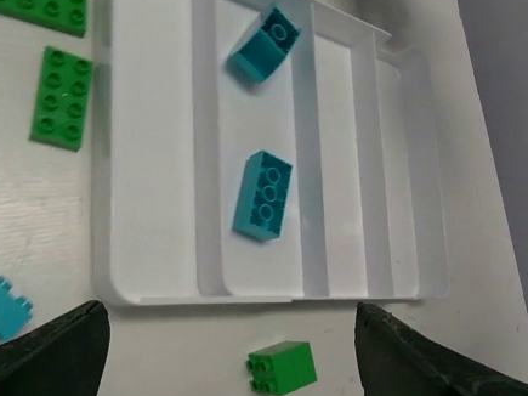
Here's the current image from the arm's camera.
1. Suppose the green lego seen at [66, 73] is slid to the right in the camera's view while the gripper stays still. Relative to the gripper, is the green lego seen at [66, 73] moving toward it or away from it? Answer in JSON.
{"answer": "toward it"}
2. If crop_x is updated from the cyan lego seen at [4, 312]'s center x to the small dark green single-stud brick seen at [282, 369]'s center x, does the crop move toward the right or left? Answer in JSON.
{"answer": "right"}
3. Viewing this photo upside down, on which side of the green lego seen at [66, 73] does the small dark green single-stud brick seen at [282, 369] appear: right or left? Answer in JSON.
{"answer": "left"}
